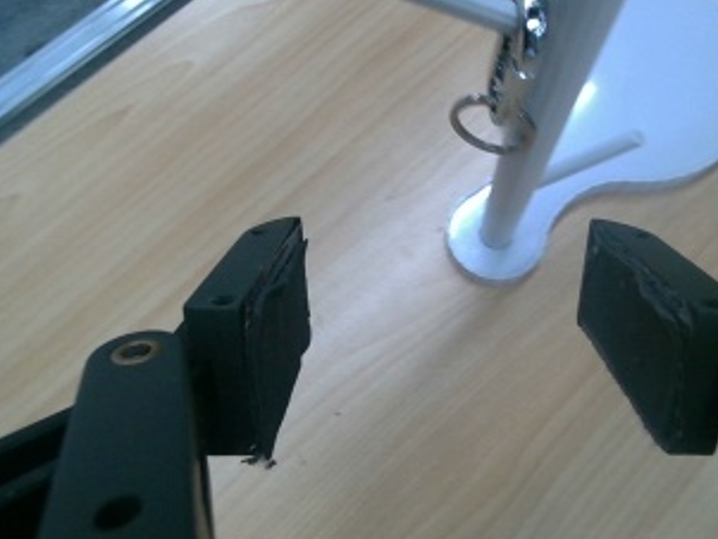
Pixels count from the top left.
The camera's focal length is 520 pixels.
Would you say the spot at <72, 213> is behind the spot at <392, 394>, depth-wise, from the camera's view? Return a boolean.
true
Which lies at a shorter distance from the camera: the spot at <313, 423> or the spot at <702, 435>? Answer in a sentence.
Depth-wise, of the spot at <313, 423> and the spot at <702, 435>, the nearer is the spot at <702, 435>.
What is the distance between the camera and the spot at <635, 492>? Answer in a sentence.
The spot at <635, 492> appears at a camera distance of 10.5 inches.
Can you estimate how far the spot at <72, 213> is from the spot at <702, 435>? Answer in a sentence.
Between the spot at <702, 435> and the spot at <72, 213>, the distance is 14.5 inches.
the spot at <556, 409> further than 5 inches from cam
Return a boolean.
true
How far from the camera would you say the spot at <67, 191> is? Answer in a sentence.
The range from the camera to the spot at <67, 191> is 14.0 inches.
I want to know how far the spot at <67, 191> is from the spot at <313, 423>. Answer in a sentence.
The actual distance between the spot at <67, 191> and the spot at <313, 423> is close to 8.7 inches.
